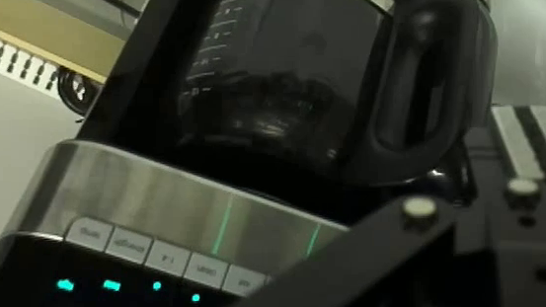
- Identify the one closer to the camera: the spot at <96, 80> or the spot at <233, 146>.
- the spot at <233, 146>
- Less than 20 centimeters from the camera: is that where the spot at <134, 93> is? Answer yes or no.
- no
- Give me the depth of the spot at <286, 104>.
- 38.2 centimeters
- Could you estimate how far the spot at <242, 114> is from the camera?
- 38.3 centimeters
